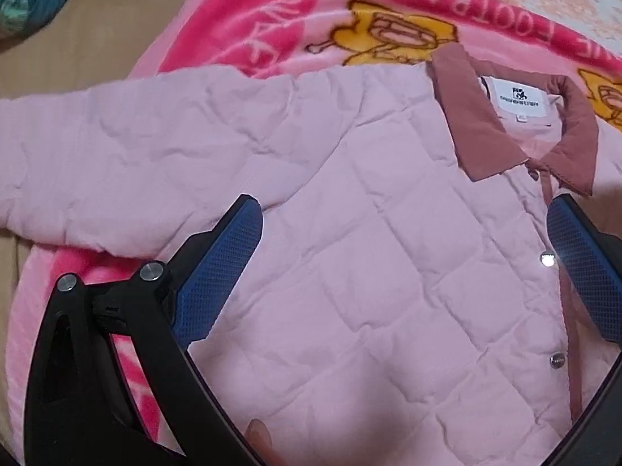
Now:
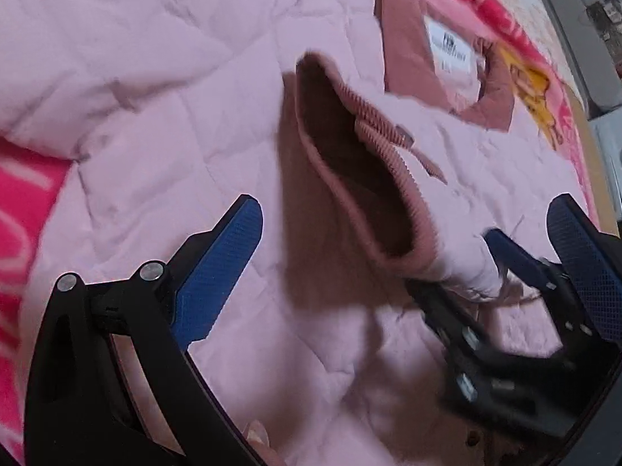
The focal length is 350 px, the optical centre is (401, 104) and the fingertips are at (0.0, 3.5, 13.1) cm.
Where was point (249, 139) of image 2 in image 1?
[336, 233]
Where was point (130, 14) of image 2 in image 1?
[226, 163]
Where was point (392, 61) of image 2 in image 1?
[459, 136]
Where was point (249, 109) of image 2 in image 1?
[333, 209]
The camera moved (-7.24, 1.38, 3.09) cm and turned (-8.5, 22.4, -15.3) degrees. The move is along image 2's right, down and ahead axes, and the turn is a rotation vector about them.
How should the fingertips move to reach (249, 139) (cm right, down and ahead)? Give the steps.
In image 1: (336, 233)
Lens distortion: small
Corrected for the turn = (336, 233) rotated by (8.5, -22.4, 15.3) degrees = (151, 150)
Parallax in x = 151 - 249 = -98 px
Pixels from centre = 151 - 401 = -250 px
Depth = (focal length * move right - pixels from centre * move ahead) / parallax = (350 * (-7.24) - (-250) * 3.09) / (-98) = (-2534 - (-772.5)) / (-98) = -1761.5 / (-98) = 18.0 cm
Right of the camera ~ -8.5 cm
Down from the camera ~ 2.0 cm
From the fingertips = (right, down, depth) - fingertips = (-8.5, 2.0, 18.0) - (0.0, 3.5, 13.1) = (-8.5, -1.5, 4.9) cm
Is that point where the fingertips would close? no
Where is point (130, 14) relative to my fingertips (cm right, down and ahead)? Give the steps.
In image 1: (226, 163)
Lens distortion: too large to triangulate
Depth ~ 13.9 cm
Right of the camera ~ -14.4 cm
Down from the camera ~ -4.7 cm
From the fingertips = (right, down, depth) - fingertips = (-14.4, -4.7, 13.9) - (0.0, 3.5, 13.1) = (-14.4, -8.2, 0.8) cm
Is that point where the fingertips would close? no
